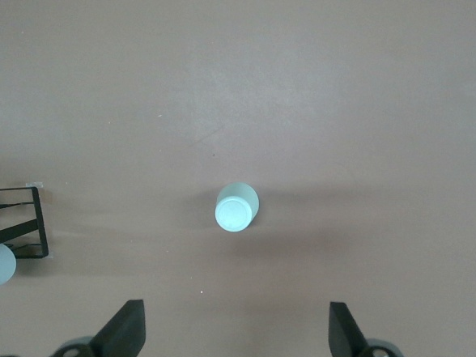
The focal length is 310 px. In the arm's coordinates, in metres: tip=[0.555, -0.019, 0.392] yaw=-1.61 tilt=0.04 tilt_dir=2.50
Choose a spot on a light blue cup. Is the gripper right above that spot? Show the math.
Light blue cup: pixel (238, 200)
Going straight down, the gripper lands at: (257, 197)
Offset right in the picture ≈ -0.026 m
Offset up in the picture ≈ 0.008 m
Picture right, in the arm's axes = (cos(yaw), sin(yaw)) = (cos(-1.61), sin(-1.61)) = (-0.039, -0.999)
Picture up, in the arm's axes = (-sin(yaw), cos(yaw)) = (0.999, -0.039)
Move = offset right × picture right + offset up × picture up = -0.026 × (-0.039, -0.999) + 0.008 × (0.999, -0.039) = (0.009, 0.026) m
Goal = tip + move = (0.555, -0.019) + (0.009, 0.026) = (0.564, 0.007) m
Length of the move = √(0.009² + 0.026²) = 0.028 m
Lined up (within 0.02 m)? 0.028 ≥ 0.02, so no
